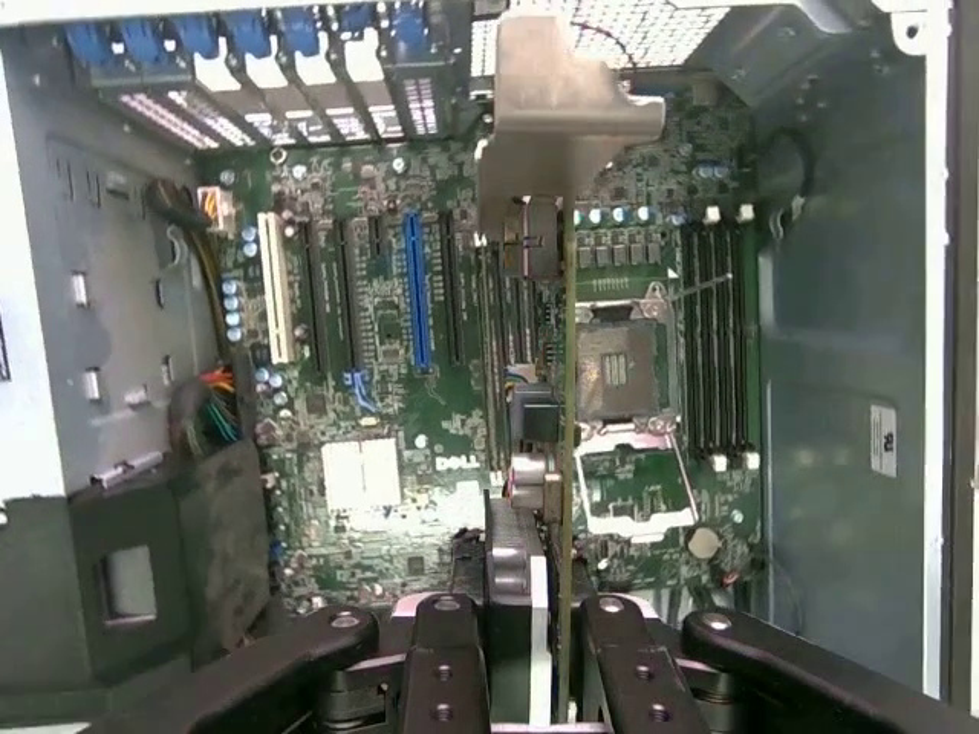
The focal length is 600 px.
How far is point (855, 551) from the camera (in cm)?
28.2
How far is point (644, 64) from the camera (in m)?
0.313
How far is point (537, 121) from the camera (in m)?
0.091
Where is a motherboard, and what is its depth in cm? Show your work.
Location: (364, 297)
Endpoints: (257, 398), (756, 330)
Size in pixels = sqrt((756 - 257)^2 + (398 - 330)^2) = 504 px
Real size ≈ 30.5 cm
Depth = focal length * real size / size in pixels = 600 * 30.5 / 504 = 36.3 cm
